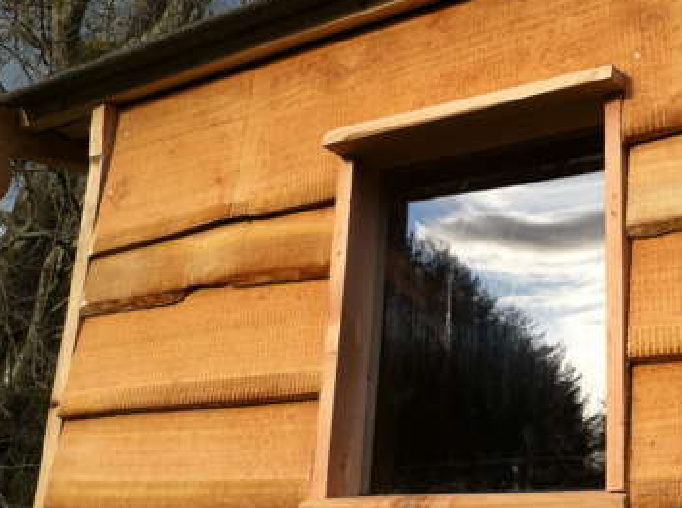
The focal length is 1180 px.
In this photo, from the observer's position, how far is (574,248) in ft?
9.76

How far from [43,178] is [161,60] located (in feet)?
20.5

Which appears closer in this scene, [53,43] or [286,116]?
[286,116]

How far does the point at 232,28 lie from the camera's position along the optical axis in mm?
3681

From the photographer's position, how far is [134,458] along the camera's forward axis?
355cm

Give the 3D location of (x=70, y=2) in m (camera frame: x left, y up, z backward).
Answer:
(2.38, 2.21, -10.49)

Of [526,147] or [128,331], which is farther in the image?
[128,331]

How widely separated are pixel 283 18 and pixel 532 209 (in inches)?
41.2

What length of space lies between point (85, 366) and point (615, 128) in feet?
6.39

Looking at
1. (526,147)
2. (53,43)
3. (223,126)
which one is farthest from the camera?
(53,43)

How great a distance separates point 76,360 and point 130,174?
0.65m

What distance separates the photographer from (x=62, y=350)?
398cm

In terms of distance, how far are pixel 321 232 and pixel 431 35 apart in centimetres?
63

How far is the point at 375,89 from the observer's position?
3364 millimetres

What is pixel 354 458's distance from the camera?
10.1 ft

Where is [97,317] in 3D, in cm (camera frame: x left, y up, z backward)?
(81, -21, -394)

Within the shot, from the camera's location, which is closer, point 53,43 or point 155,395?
point 155,395

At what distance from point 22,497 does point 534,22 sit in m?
6.92

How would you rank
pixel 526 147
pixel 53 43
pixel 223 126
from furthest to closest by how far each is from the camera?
pixel 53 43 → pixel 223 126 → pixel 526 147

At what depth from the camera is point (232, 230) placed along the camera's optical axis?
3587mm

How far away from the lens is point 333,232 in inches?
129

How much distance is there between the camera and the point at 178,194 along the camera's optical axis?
3834mm

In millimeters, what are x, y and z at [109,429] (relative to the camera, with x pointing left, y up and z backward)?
(720, -547, -3693)
